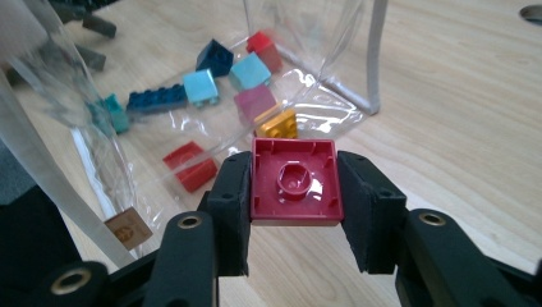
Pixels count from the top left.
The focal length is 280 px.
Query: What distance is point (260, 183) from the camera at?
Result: roughly 103 millimetres
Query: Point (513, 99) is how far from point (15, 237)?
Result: roughly 537 millimetres
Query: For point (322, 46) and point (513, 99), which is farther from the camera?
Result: point (322, 46)
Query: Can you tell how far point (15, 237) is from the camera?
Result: roughly 316 millimetres
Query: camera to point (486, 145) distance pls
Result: roughly 227 millimetres
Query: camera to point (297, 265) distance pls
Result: roughly 190 millimetres
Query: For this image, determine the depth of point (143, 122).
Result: roughly 294 millimetres
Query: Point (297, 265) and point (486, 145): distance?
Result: roughly 184 millimetres
